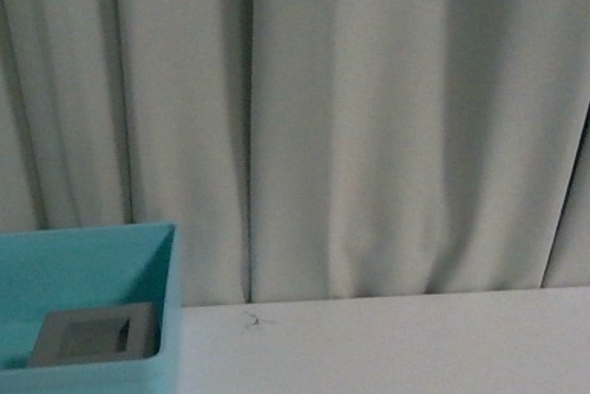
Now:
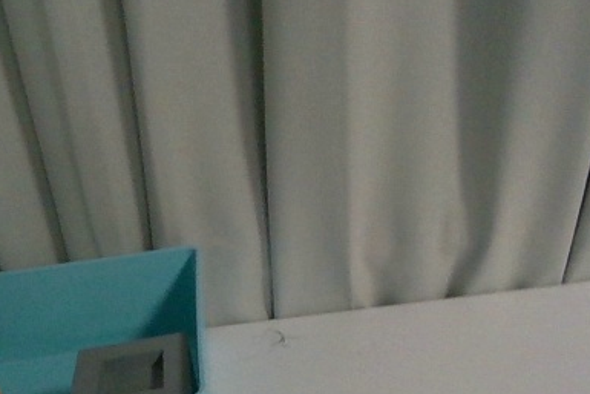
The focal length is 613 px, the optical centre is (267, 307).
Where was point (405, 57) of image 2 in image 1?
[392, 45]
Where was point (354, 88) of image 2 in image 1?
[340, 70]
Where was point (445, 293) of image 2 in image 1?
[423, 289]
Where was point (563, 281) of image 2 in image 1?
[542, 285]
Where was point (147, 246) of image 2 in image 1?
[128, 221]
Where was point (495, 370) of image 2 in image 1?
[466, 364]
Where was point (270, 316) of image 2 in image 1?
[247, 300]
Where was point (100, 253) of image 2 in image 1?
[79, 223]
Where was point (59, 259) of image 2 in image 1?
[38, 228]
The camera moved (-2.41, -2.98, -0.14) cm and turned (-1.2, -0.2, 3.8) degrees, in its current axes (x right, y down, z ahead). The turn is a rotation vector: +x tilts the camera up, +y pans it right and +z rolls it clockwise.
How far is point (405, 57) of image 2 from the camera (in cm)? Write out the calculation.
In image 1: (392, 45)
Lens distortion: small
Without the rotation = (392, 45) rotated by (1.2, 0.2, -3.8) degrees = (377, 22)
Shift in y = 22 - 57 = -35 px
Pixels from centre = 22 - 307 = -285 px
Depth = (focal length · move down - pixels from centre · move ahead) / shift = (613 · (-2.98) - (-285) · (-0.14)) / (-35) = (-1826.74 - 39.9) / (-35) = -1866.64 / (-35) = 53.3 cm
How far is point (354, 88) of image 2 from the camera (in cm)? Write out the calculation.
In image 1: (340, 70)
Lens distortion: small
Without the rotation = (340, 70) rotated by (1.2, 0.2, -3.8) degrees = (326, 51)
Shift in y = 51 - 88 = -37 px
Pixels from centre = 51 - 307 = -256 px
Depth = (focal length · move down - pixels from centre · move ahead) / shift = (613 · (-2.98) - (-256) · (-0.14)) / (-37) = (-1826.74 - 35.84) / (-37) = -1862.58 / (-37) = 50.3 cm
